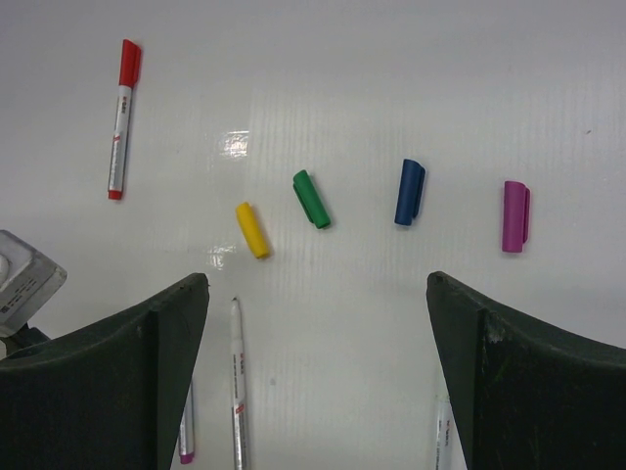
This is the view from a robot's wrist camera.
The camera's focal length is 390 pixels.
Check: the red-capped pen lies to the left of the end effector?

Yes.

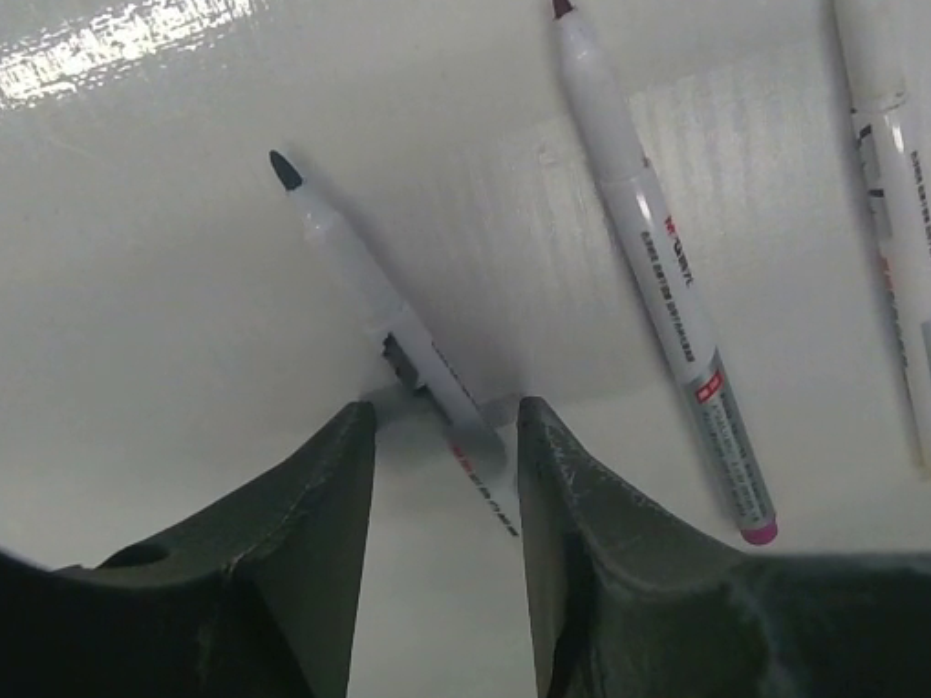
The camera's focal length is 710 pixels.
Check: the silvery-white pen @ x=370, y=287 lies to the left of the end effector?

Yes.

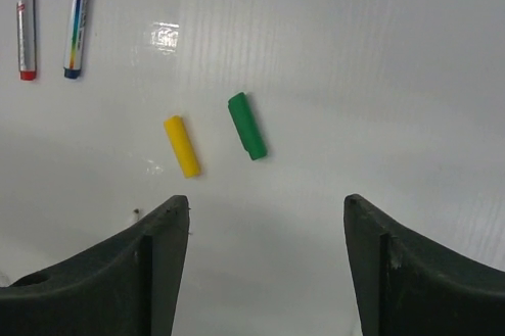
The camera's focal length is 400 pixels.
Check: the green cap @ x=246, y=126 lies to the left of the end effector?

Yes.

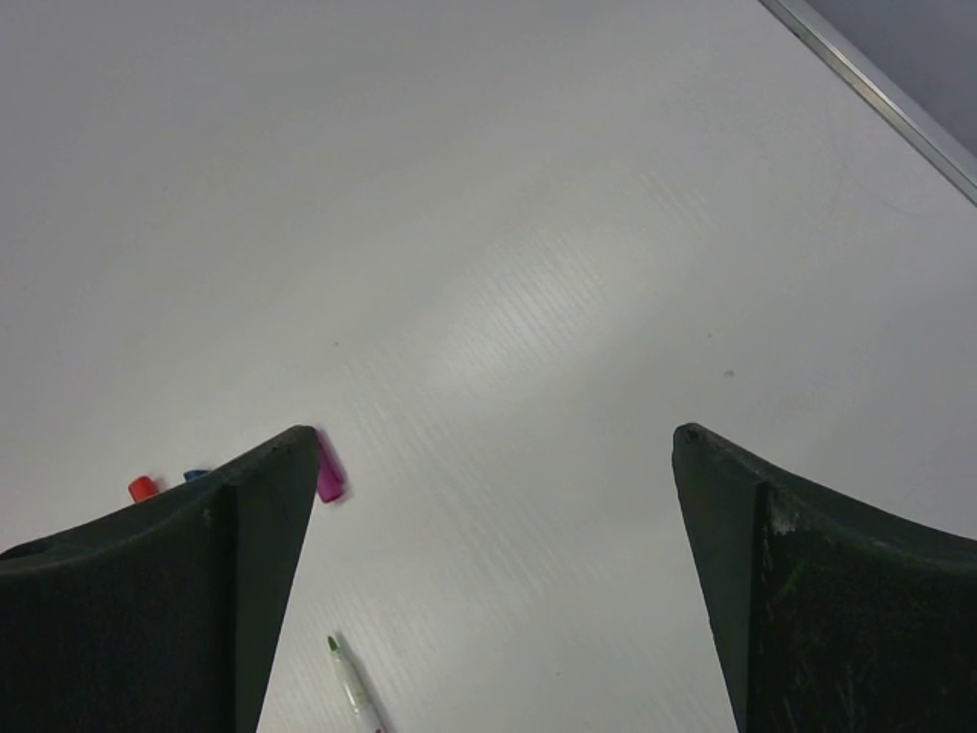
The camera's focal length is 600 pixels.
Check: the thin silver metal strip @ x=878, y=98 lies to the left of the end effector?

No.

